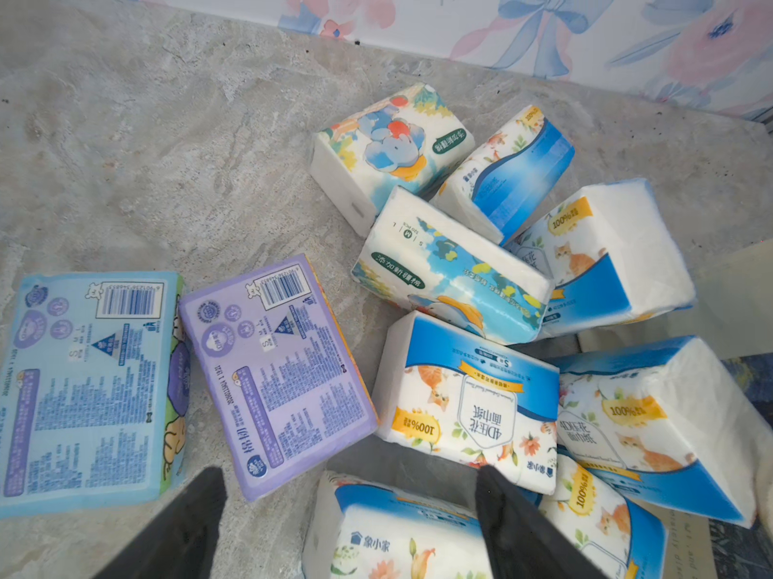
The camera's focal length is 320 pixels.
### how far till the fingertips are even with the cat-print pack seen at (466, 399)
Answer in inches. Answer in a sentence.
The approach-axis offset between the TCP and the cat-print pack seen at (466, 399) is 4.4 in.

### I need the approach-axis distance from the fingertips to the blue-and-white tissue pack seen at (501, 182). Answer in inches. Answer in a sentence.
Projected onto the approach axis, the distance from the fingertips to the blue-and-white tissue pack seen at (501, 182) comes to 8.6 in.

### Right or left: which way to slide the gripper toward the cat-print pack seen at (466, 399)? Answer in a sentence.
The side of the gripper that the cat-print pack seen at (466, 399) is on is the right.

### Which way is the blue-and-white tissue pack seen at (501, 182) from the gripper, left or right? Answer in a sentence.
To bring the tool in line with the blue-and-white tissue pack seen at (501, 182), nudge it right.

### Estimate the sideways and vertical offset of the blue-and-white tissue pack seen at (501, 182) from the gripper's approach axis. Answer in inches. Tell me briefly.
Shift 4.9 in right and 1.7 in up.

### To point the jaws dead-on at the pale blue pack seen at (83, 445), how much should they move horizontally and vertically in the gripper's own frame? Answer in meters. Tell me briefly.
The gripper should go 0.156 m left and 0.070 m down.

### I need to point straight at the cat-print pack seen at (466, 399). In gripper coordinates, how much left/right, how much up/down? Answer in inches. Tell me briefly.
Shift 3.2 in right and 3.1 in down.

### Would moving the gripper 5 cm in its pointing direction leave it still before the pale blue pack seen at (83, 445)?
yes

